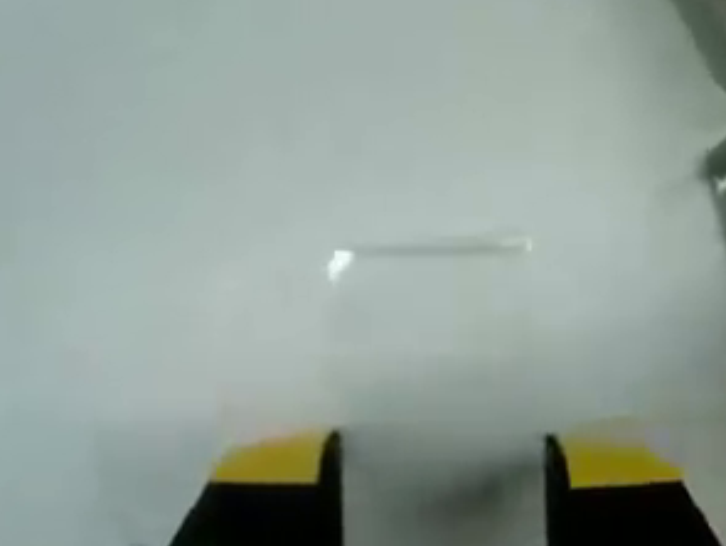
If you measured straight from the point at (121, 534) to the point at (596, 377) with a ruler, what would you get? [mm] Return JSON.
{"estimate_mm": 152}

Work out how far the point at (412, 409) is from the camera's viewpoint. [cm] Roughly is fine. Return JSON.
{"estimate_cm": 13}

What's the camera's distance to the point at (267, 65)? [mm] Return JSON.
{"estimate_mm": 152}

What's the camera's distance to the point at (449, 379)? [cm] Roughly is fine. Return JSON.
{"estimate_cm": 13}

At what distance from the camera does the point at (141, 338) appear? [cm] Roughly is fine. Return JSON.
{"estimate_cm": 15}

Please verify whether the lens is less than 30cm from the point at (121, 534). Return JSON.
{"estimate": true}

